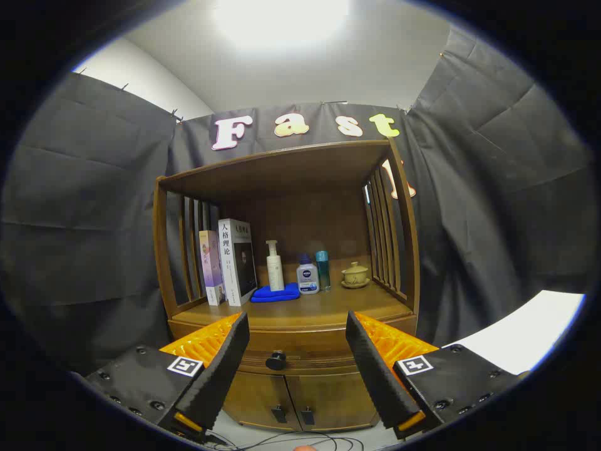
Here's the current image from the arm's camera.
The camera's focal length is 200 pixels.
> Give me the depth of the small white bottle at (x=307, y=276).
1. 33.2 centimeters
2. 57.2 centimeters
2
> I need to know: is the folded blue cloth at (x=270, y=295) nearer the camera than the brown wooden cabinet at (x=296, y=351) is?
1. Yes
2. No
2
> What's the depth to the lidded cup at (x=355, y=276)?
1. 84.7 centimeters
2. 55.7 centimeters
2
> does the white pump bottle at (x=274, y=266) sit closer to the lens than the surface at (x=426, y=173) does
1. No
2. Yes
2
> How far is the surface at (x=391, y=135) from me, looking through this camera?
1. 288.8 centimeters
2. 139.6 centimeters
2
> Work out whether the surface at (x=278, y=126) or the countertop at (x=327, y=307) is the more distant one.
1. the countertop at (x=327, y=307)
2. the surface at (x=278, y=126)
2
